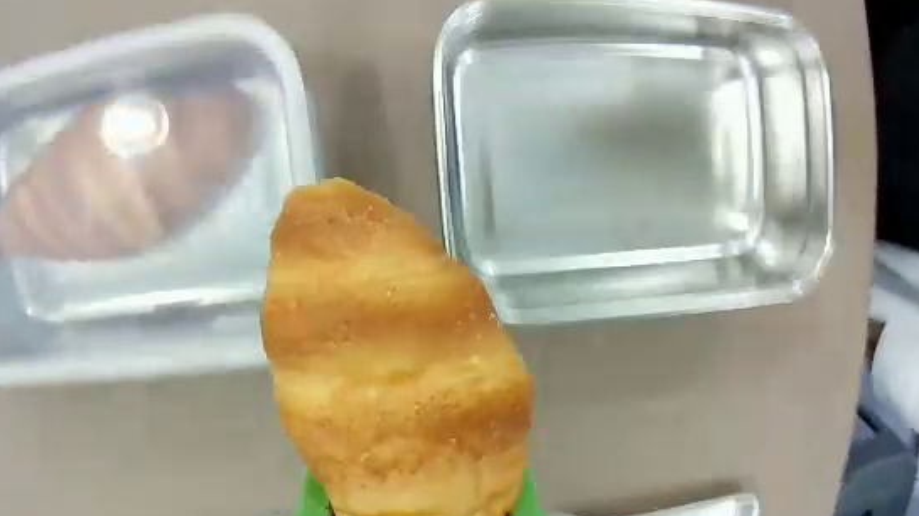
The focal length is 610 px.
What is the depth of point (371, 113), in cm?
27.6
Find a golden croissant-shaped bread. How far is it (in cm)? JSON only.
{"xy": [402, 381], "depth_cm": 10.7}
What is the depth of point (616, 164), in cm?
28.2
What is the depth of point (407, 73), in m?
0.272
